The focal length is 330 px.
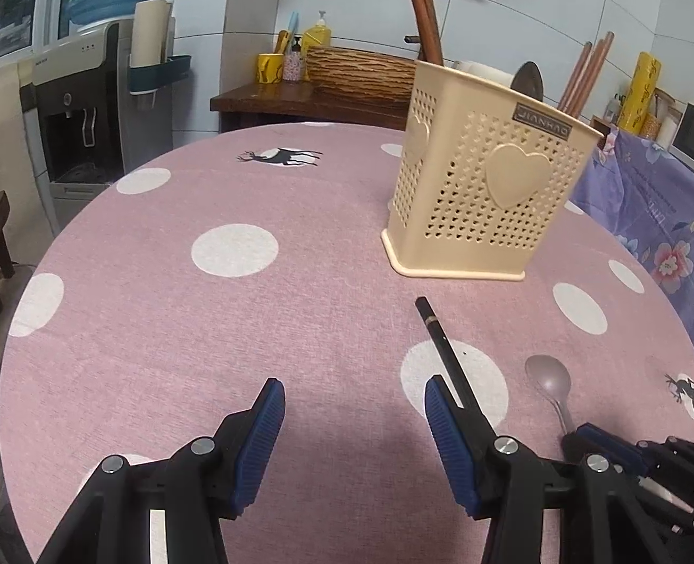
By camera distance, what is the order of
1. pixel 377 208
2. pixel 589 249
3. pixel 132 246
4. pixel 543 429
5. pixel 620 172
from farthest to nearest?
1. pixel 620 172
2. pixel 589 249
3. pixel 377 208
4. pixel 132 246
5. pixel 543 429

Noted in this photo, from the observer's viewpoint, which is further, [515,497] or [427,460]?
[427,460]

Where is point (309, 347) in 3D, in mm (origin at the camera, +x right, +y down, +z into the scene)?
(-22, 38, 188)

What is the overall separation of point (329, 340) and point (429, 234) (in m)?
0.104

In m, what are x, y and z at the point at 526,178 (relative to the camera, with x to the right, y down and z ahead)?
(0.124, -0.074, 0.195)

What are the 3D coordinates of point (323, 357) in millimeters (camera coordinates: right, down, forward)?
(-14, 43, 184)

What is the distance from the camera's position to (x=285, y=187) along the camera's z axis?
13.16 inches

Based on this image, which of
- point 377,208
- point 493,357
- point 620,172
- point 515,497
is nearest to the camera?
point 515,497

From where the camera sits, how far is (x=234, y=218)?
0.278 meters

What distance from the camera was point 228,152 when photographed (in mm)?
395

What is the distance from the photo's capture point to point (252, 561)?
9.6 cm

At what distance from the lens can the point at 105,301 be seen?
0.610 ft

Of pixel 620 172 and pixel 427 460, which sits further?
pixel 620 172

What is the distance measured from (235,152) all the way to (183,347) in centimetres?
31.5

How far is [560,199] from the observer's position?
212 mm

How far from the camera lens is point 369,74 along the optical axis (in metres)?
0.664

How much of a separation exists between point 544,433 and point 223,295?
22.7 cm

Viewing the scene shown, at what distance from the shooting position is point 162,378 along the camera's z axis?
155 mm

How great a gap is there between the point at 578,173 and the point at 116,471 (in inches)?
11.96

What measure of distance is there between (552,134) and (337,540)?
0.865 feet

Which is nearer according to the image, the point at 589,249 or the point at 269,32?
the point at 589,249

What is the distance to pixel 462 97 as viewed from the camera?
0.508ft

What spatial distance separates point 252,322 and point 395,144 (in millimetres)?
423
